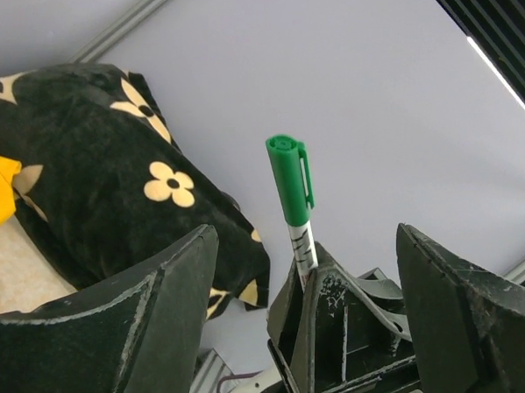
gap between jaw tips and the marker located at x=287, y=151, in inches?
=> 1.3
